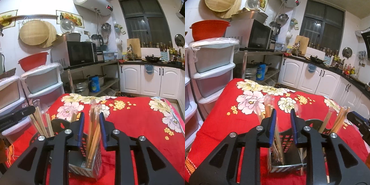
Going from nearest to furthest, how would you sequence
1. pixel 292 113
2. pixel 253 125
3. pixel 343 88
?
pixel 292 113 < pixel 253 125 < pixel 343 88

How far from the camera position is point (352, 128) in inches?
12.99

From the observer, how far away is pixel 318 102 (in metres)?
0.52

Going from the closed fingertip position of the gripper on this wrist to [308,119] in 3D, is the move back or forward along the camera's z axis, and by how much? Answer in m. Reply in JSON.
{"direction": "forward", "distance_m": 0.249}

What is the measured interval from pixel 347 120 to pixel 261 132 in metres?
0.56

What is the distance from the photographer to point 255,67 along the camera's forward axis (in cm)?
81.9

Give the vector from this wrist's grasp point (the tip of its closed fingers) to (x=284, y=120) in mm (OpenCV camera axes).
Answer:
(22, 87, 227)

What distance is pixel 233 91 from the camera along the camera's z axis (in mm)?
437

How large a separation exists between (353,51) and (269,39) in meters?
2.17

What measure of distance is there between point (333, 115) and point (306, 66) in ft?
4.39

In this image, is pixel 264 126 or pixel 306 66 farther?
pixel 306 66

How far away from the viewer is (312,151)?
0.05m

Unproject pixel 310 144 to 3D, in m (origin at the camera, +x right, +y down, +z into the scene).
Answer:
(0.024, 0.038, 0.052)

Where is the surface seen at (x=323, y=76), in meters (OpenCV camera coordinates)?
(0.911, -0.326, 1.550)

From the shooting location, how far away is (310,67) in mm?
1521

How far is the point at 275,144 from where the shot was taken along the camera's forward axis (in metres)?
0.16

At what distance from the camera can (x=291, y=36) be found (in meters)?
1.71

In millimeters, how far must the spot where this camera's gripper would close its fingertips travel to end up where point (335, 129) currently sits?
159

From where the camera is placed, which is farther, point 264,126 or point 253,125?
point 253,125

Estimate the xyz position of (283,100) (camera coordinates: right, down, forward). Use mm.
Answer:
(32, 41, 462)

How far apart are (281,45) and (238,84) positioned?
128.6cm

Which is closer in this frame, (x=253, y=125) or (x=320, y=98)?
(x=253, y=125)

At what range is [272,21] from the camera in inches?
52.85

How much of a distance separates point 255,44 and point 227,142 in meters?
0.80

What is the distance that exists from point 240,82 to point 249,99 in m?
0.16

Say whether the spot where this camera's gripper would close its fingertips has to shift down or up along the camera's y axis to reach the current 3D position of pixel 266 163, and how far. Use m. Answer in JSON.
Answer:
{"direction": "down", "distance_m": 0.172}

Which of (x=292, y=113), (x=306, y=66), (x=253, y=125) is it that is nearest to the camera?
(x=292, y=113)
